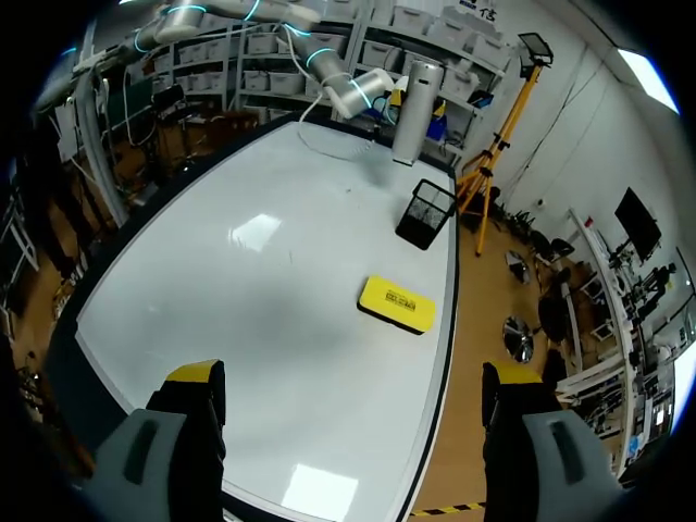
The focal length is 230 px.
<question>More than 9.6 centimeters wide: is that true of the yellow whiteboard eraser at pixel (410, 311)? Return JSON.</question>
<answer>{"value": false}</answer>
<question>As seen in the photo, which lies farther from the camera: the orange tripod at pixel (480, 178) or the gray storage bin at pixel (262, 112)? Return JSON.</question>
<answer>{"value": "gray storage bin"}</answer>
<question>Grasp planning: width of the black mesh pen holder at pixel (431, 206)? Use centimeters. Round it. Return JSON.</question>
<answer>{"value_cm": 7}</answer>
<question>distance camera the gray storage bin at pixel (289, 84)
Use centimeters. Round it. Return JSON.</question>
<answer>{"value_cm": 150}</answer>
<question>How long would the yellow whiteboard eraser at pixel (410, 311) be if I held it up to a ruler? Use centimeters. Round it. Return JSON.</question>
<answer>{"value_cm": 11}</answer>
